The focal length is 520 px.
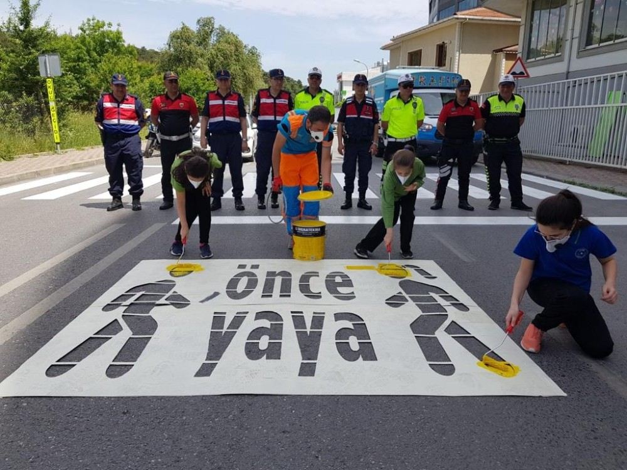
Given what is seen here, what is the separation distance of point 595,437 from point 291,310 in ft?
7.04

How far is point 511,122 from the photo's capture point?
801cm

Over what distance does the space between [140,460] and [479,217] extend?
21.0 ft

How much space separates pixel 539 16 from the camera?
2102 centimetres

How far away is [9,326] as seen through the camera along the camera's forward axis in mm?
3711

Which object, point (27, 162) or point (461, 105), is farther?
point (27, 162)

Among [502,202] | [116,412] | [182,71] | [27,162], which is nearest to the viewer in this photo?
[116,412]

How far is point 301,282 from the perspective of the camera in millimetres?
4633

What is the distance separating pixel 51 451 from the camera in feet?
7.63

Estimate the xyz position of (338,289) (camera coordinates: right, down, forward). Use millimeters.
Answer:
(217, 463, 4441)

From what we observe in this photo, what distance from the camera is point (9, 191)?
10.1m

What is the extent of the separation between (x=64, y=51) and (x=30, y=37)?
2867mm

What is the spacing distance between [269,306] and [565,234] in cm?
213

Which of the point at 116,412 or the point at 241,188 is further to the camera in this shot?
the point at 241,188

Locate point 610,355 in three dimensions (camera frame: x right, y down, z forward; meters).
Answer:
(1.90, 0.77, 3.33)

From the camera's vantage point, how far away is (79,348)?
10.9ft

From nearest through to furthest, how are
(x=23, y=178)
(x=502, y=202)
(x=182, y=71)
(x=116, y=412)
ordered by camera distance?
(x=116, y=412) < (x=502, y=202) < (x=23, y=178) < (x=182, y=71)

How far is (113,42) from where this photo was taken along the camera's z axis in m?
39.5

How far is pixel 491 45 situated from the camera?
31594mm

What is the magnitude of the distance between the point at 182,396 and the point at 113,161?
5915mm

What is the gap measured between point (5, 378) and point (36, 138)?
639 inches

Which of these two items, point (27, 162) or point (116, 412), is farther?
point (27, 162)

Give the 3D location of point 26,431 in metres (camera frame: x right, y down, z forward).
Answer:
(-1.36, 0.93, 2.47)
